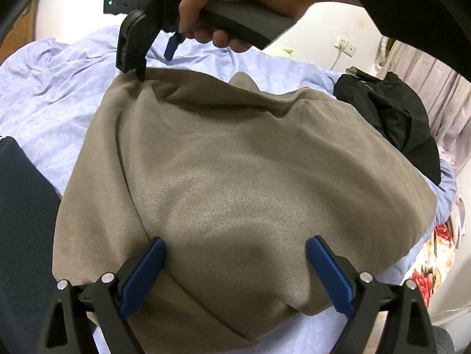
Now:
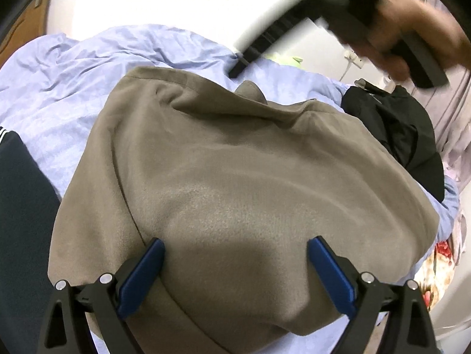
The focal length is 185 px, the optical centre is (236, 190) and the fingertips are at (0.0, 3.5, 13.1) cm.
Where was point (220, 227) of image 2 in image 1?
[221, 211]
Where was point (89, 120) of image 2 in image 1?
[85, 119]
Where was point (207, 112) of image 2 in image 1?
[203, 103]
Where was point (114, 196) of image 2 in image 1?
[117, 190]
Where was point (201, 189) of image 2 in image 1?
[201, 175]
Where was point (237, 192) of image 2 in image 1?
[236, 176]
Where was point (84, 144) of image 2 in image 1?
[81, 142]
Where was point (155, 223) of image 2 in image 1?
[157, 211]
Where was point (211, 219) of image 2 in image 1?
[212, 203]
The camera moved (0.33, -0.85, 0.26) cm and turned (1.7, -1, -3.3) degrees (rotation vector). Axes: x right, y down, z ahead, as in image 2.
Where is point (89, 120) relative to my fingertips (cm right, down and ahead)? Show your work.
Same point in image 1: (85, 119)
Lens distortion: too large to triangulate
Depth by eye: about 19.1 cm
Right of the camera: about -21.4 cm
Down from the camera: about -10.2 cm
Offset = (right, down, depth) - fingertips = (-21.4, -10.2, 19.1) - (0.0, 3.5, 13.1) = (-21.4, -13.7, 6.0) cm
If I closed now, would that point be between the fingertips? no
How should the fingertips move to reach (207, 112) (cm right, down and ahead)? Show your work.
Same point in image 1: (203, 103)
Lens distortion: small
With the camera's turn undone = (203, 103) rotated by (-1.7, 1, 3.3) degrees = (212, 108)
Parallax in x = 212 - 207 = 5 px, too small to triangulate
Depth by eye: about 22.4 cm
Right of the camera: about -3.7 cm
Down from the camera: about -10.1 cm
Offset = (right, down, depth) - fingertips = (-3.7, -10.1, 22.4) - (0.0, 3.5, 13.1) = (-3.7, -13.6, 9.3) cm
If I closed now, would that point be between the fingertips? no
